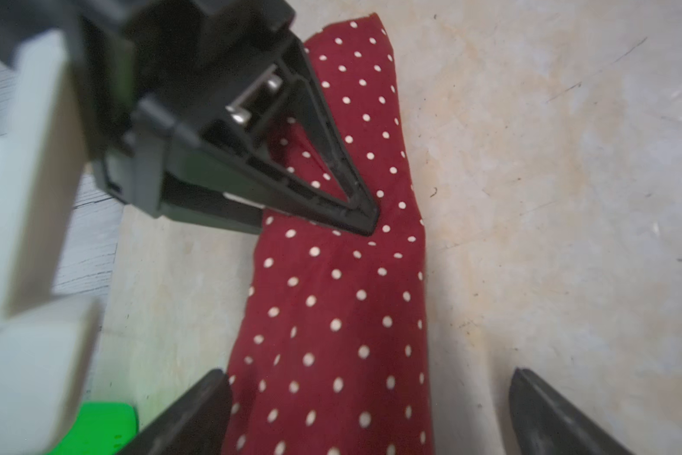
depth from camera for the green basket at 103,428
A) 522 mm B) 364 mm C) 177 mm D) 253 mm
D)
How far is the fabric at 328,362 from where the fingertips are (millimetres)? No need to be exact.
12 mm
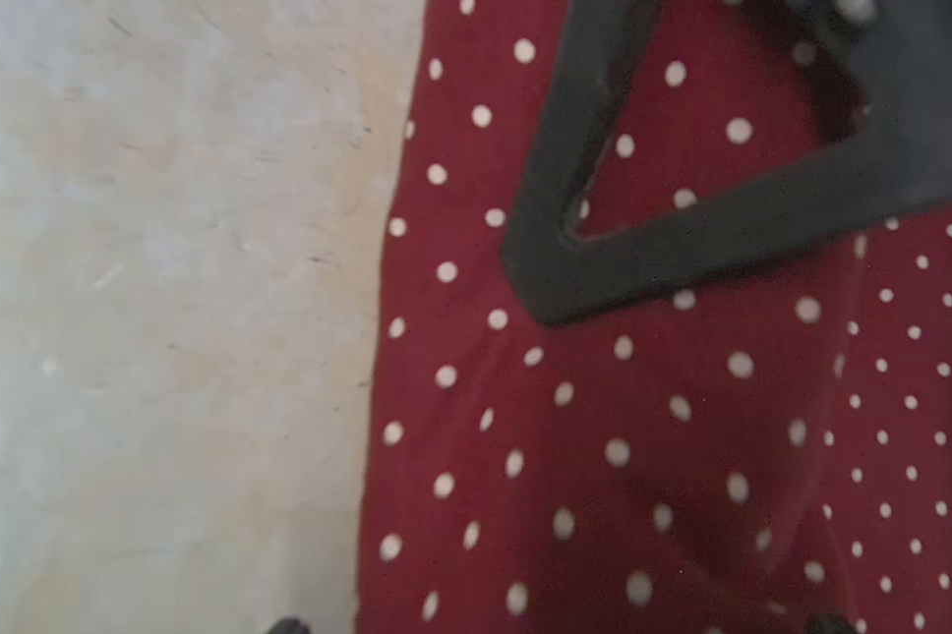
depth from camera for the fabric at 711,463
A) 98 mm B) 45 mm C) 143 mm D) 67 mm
A)
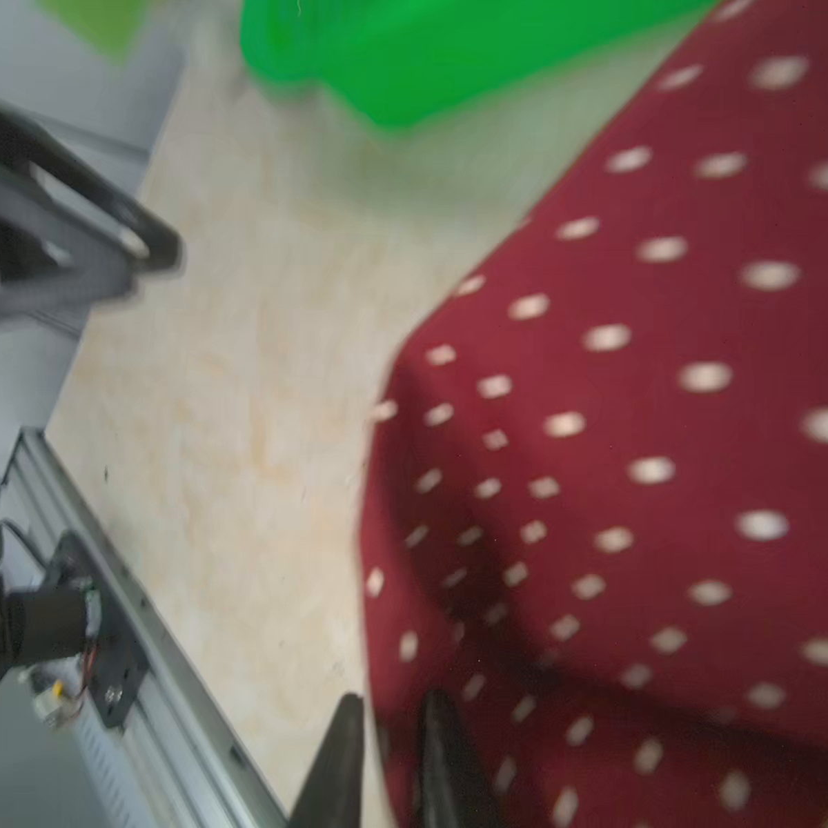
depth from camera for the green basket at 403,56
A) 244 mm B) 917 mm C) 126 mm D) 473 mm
A)
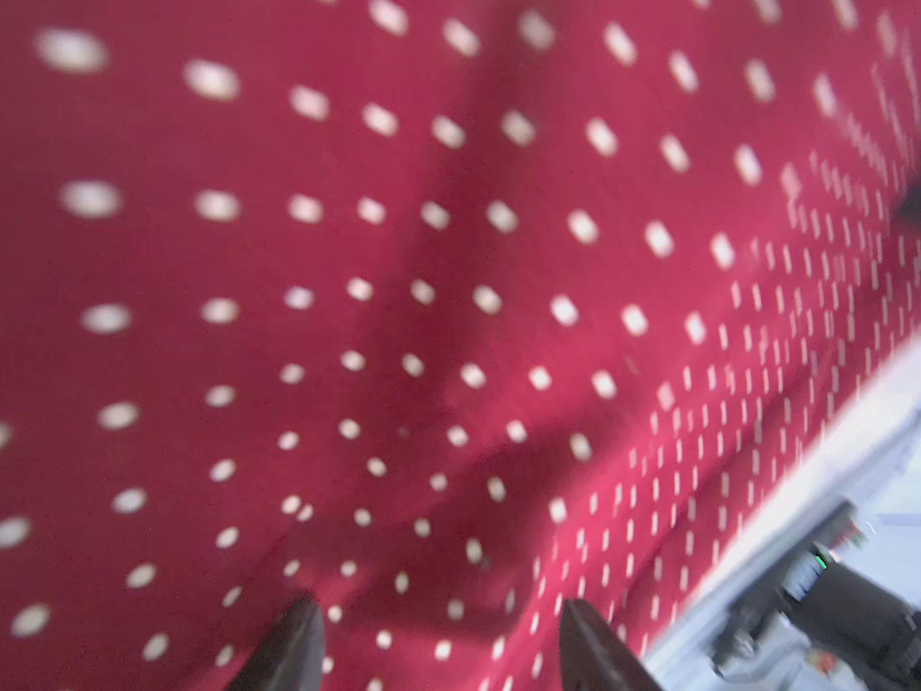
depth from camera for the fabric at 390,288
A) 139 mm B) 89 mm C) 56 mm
B)
